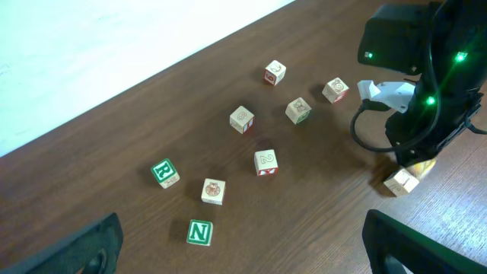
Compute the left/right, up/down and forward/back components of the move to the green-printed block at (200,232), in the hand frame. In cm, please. 6 left, then 19 down, then 17 forward
